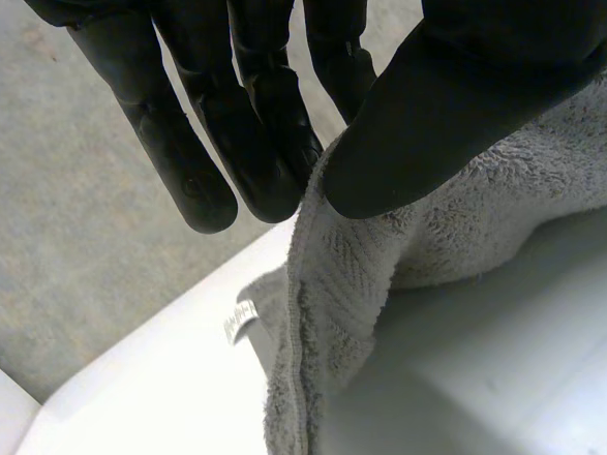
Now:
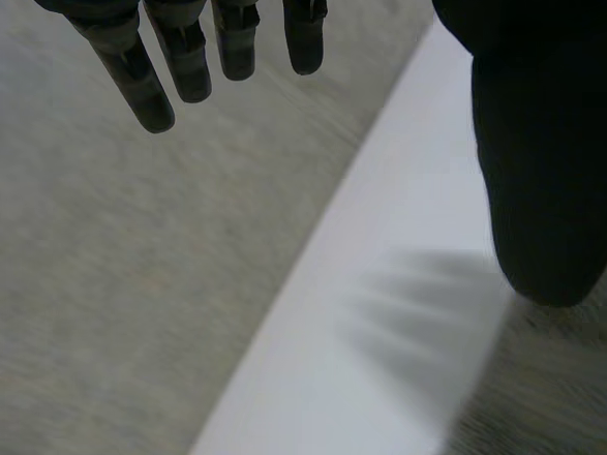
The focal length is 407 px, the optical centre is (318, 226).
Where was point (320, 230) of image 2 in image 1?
[269, 234]
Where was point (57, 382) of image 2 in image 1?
[18, 262]
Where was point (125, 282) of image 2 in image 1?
[102, 210]
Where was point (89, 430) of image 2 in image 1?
[25, 309]
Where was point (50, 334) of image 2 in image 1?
[28, 224]
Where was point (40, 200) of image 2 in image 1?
[66, 121]
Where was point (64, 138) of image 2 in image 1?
[104, 83]
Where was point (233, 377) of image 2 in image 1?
[153, 317]
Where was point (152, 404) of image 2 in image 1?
[82, 310]
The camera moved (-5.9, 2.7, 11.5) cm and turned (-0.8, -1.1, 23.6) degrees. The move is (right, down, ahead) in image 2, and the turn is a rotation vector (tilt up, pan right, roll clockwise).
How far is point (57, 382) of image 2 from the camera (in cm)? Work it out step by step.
Match in image 1: (18, 262)
Lens distortion: small
With the camera's turn undone = (18, 262) rotated by (0.8, 1.1, -23.6) degrees = (68, 370)
Parallax in y = 370 - 382 = -12 px
Pixels from centre = 370 - 226 = 144 px
Depth = (focal length × move down - pixels from centre × move ahead) / parallax = (407 × 2.7 - 144 × 11.5) / (-12) = (1098.9 - 1656) / (-12) = -557.1 / (-12) = 46.4 cm
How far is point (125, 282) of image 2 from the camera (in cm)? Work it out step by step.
Match in image 1: (102, 210)
Lens distortion: small
With the camera's turn undone = (102, 210) rotated by (0.8, 1.1, -23.6) degrees = (122, 290)
Parallax in y = 290 - 282 = 8 px, too small to triangulate
Depth ≈ 48.7 cm
